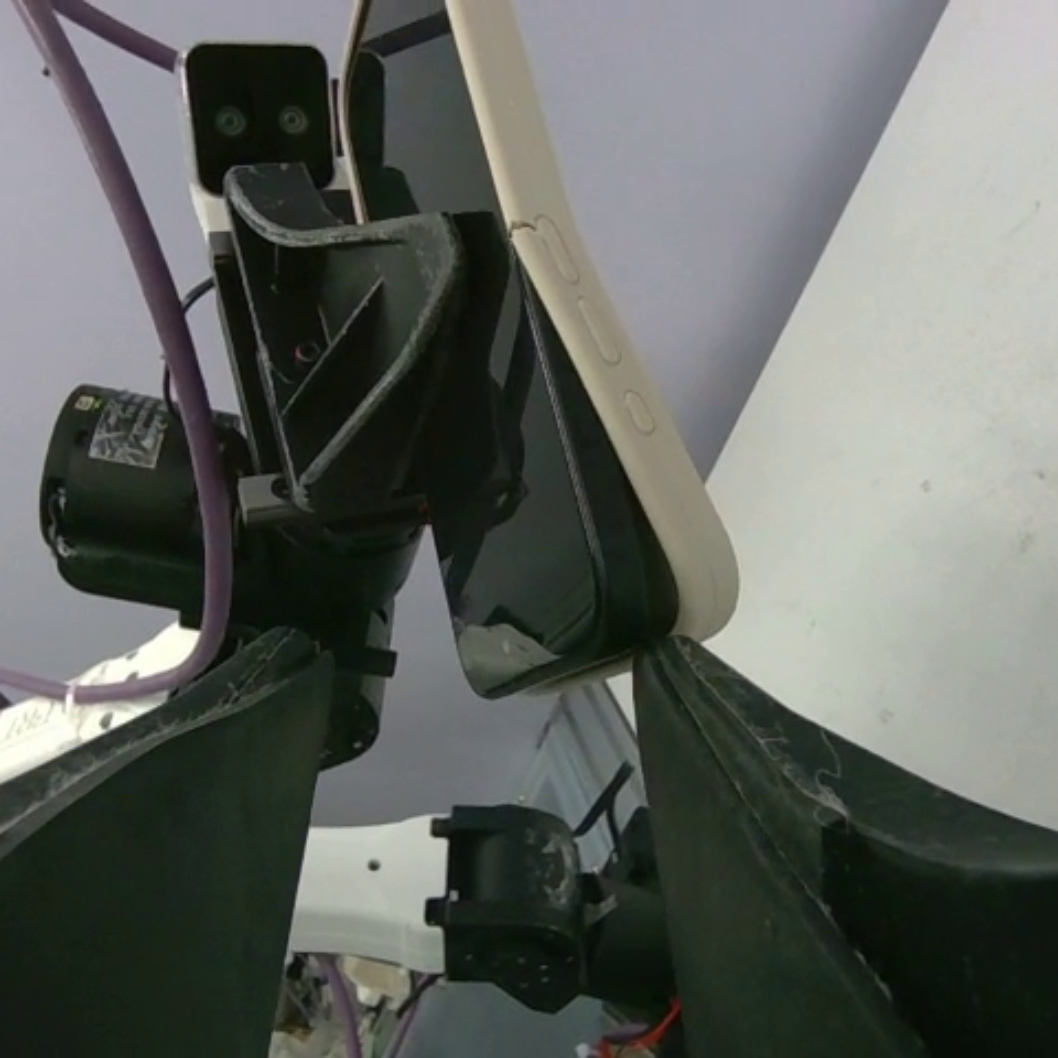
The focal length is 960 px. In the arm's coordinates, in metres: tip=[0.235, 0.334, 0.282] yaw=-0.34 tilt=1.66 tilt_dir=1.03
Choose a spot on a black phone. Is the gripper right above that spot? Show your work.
Black phone: pixel (554, 560)
Spot straight below the gripper: (567, 675)
Gap right in the image ≈ 0.010 m
Gap up in the image ≈ 0.013 m
Image right, in the arm's axes = (cos(yaw), sin(yaw)) = (cos(-0.34), sin(-0.34)) = (0.943, -0.333)
Image up, in the arm's axes = (-sin(yaw), cos(yaw)) = (0.333, 0.943)
Move = gap right · image right + gap up · image up = 0.010 · (0.943, -0.333) + 0.013 · (0.333, 0.943) = (0.014, 0.009) m
Goal = tip + move = (0.235, 0.334) + (0.014, 0.009) = (0.249, 0.343) m
Length of the move = √(0.014² + 0.009²) = 0.017 m
Lined up (within 0.02 m)? 0.017 < 0.02, so yes
